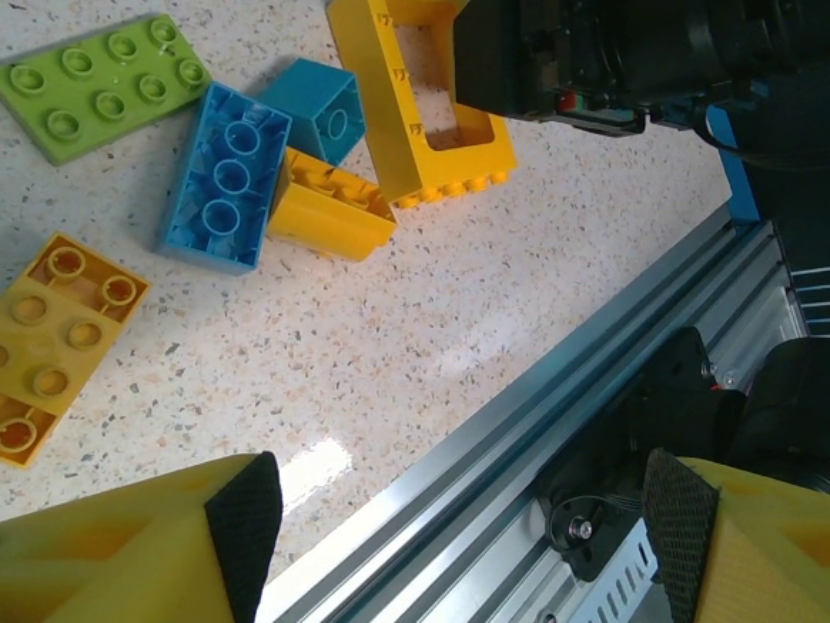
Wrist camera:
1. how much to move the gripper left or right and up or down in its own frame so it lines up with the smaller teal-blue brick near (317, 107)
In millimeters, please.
59 millimeters left / 35 millimeters up
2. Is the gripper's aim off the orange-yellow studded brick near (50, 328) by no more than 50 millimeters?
no
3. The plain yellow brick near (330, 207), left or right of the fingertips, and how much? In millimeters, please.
51 millimeters left
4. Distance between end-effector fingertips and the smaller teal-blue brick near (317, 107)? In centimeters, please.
17.1 centimeters
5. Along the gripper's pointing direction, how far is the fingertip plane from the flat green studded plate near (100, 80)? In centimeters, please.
13.0 centimeters
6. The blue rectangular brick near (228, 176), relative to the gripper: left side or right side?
left
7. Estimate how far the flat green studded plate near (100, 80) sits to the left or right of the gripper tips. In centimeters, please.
12.6 centimeters left
